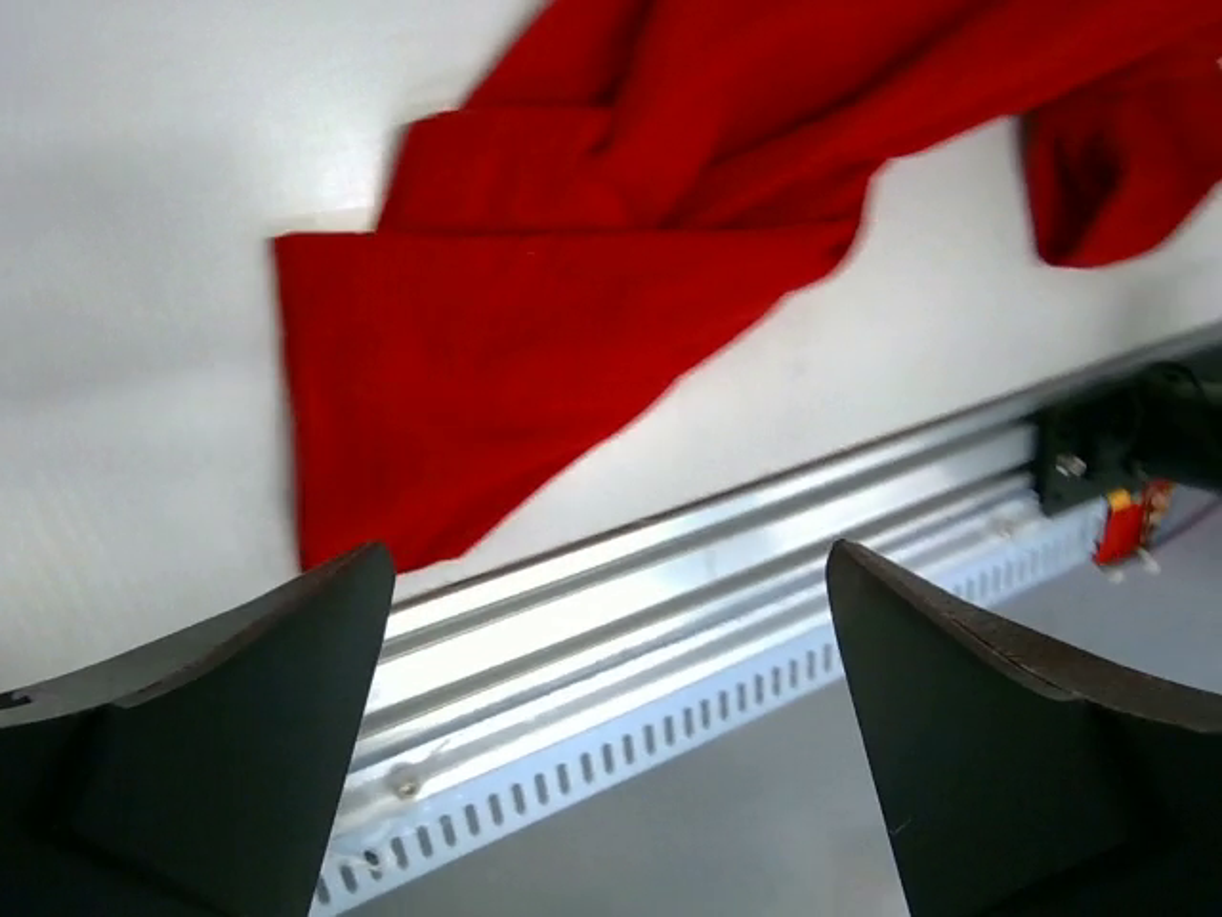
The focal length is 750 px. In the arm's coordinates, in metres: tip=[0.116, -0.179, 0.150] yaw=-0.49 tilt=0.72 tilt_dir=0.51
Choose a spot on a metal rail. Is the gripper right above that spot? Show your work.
Metal rail: pixel (669, 593)
Spot straight below the gripper: (452, 419)
Error right in the image ≈ 0.098 m
Error up in the image ≈ -0.094 m
Image right, in the arm's axes = (cos(yaw), sin(yaw)) = (cos(-0.49), sin(-0.49)) = (0.882, -0.471)
Image up, in the arm's axes = (-sin(yaw), cos(yaw)) = (0.471, 0.882)
Move = error right × image right + error up × image up = 0.098 × (0.882, -0.471) + (-0.094) × (0.471, 0.882) = (0.042, -0.129) m
Target = tip + move = (0.116, -0.179) + (0.042, -0.129) = (0.158, -0.308) m
Length of the move = √(0.042² + (-0.129)²) = 0.136 m
Lined up (within 0.02 m)? 0.136 ≥ 0.02, so no
